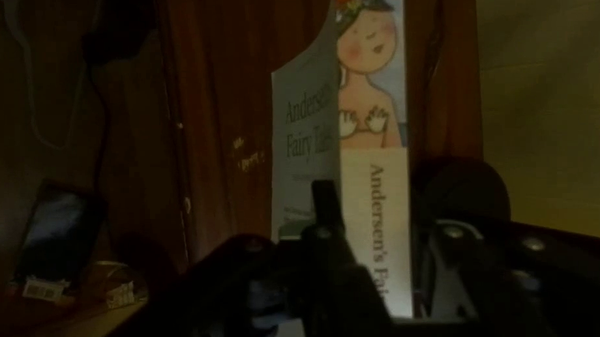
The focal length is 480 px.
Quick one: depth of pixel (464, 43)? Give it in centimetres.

approx. 54.4 centimetres

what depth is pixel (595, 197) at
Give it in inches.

approx. 31.9 inches

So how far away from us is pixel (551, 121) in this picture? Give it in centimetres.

approx. 84.5 centimetres

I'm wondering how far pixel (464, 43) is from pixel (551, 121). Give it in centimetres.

approx. 39.5 centimetres

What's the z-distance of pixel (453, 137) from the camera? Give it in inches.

approx. 21.5 inches

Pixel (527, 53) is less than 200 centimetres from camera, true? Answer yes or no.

yes

